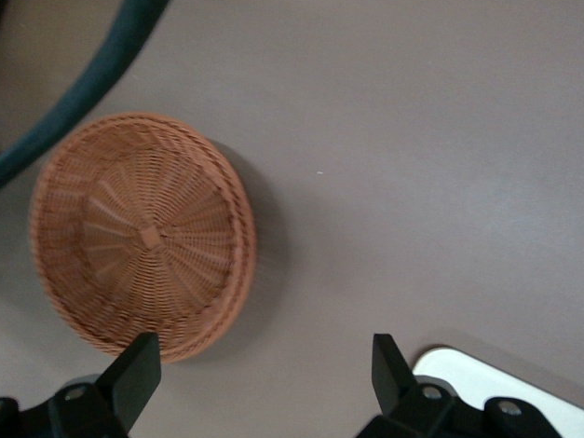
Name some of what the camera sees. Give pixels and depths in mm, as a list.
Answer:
- reddish-brown wicker basket (140, 231): 457 mm
- tray (517, 385): 387 mm

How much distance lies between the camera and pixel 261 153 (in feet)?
1.42

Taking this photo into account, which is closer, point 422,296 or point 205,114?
point 422,296

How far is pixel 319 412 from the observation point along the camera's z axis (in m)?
0.44

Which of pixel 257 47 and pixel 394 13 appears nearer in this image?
pixel 394 13

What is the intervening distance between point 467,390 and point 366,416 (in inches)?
4.72

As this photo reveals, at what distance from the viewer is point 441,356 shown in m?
0.40

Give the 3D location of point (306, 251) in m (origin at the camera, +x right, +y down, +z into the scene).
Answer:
(0.018, 0.038, 0.430)

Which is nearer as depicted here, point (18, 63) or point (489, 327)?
point (489, 327)

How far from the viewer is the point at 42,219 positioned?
451 mm

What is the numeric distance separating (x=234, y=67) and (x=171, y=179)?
154 mm

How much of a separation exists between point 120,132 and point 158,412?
1.225 feet

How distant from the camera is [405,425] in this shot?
87 millimetres

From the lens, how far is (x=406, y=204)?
401 mm

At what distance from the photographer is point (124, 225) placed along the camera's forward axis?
18.24 inches

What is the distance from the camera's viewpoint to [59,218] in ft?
1.52

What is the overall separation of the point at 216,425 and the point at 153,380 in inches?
15.62

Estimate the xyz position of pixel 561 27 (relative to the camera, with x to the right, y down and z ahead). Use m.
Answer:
(0.267, -0.190, 0.356)
